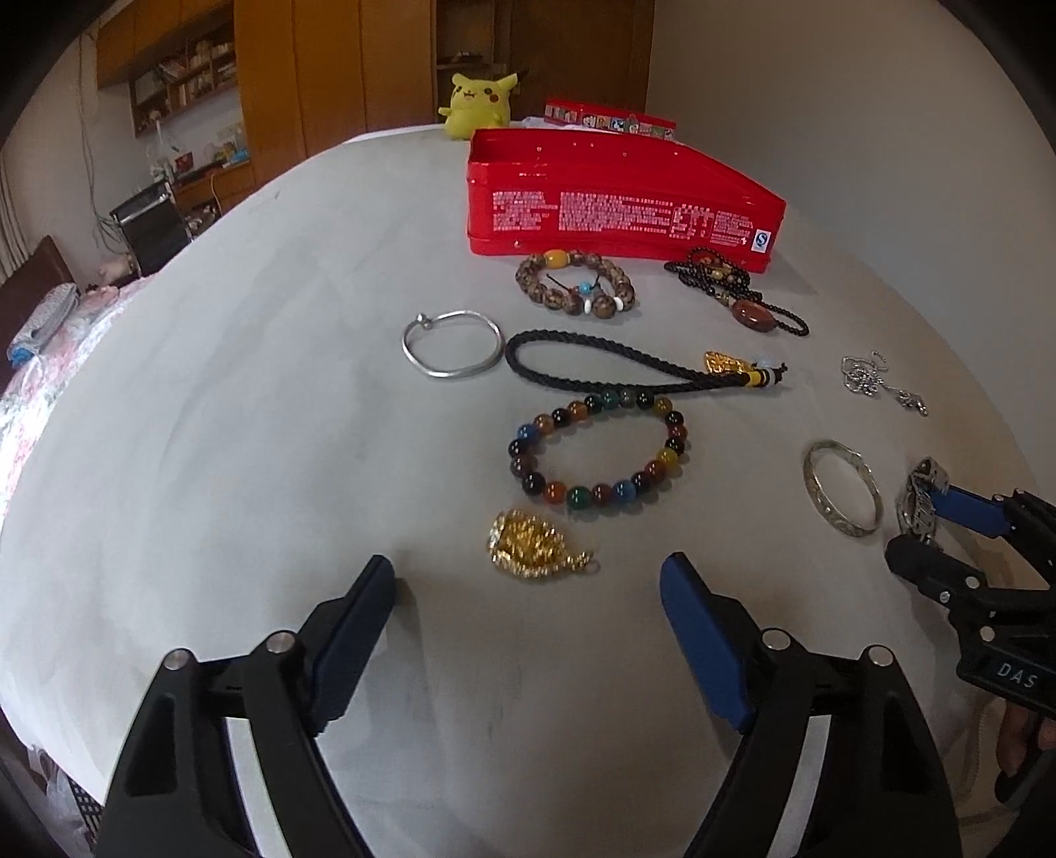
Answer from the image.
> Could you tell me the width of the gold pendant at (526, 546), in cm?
The gold pendant at (526, 546): about 1.8 centimetres.
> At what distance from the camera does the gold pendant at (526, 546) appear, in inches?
It's 4.6 inches away.
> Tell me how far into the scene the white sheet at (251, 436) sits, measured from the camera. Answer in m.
Roughly 0.146 metres.
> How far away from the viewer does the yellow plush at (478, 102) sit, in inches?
Depth: 21.4 inches.
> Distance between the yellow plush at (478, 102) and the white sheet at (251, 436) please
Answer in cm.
They're about 75.2 centimetres apart.
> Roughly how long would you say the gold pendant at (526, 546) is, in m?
About 0.030 metres.
